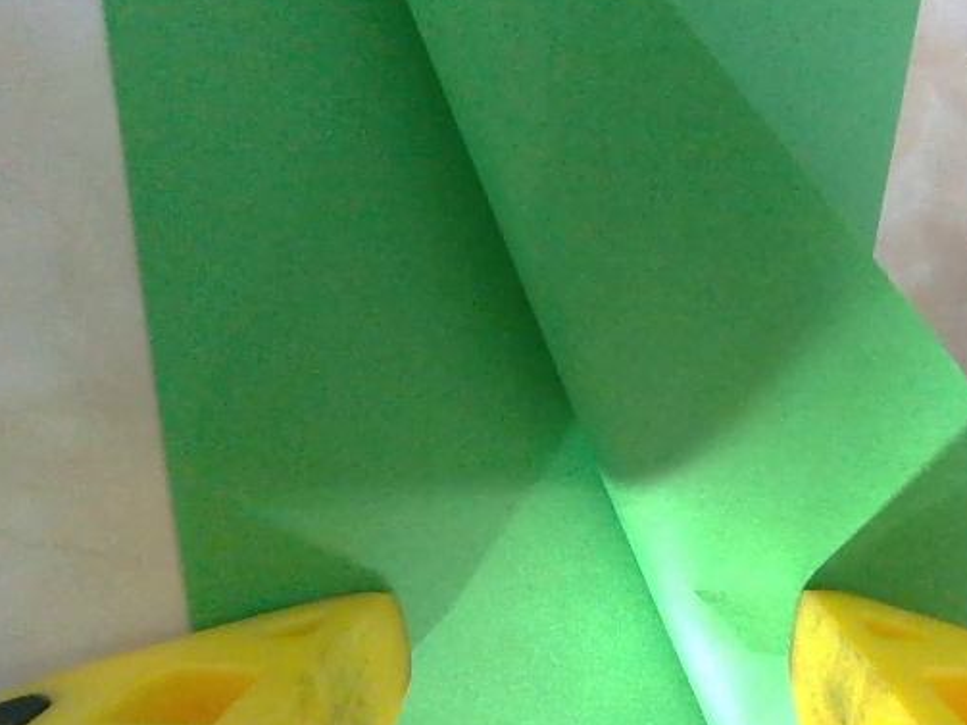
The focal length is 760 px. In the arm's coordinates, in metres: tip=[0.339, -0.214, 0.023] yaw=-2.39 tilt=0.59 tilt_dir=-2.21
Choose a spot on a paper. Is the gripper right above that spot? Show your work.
Paper: at (558, 268)
Spot straight below the gripper: (551, 587)
Offset right in the picture ≈ -0.002 m
Offset up in the picture ≈ 0.045 m
Picture right, in the arm's axes = (cos(yaw), sin(yaw)) = (cos(-2.39), sin(-2.39)) = (-0.731, -0.683)
Picture up, in the arm's axes = (-sin(yaw), cos(yaw)) = (0.683, -0.731)
Move = offset right * picture right + offset up * picture up = -0.002 * (-0.731, -0.683) + 0.045 * (0.683, -0.731) = (0.032, -0.032) m
Target = tip + move = (0.339, -0.214) + (0.032, -0.032) = (0.371, -0.246) m
Distance to move = sqrt(0.032^2 + (-0.032)^2) = 0.045 m
Lined up (within 0.02 m)? 0.045 >= 0.02, so no
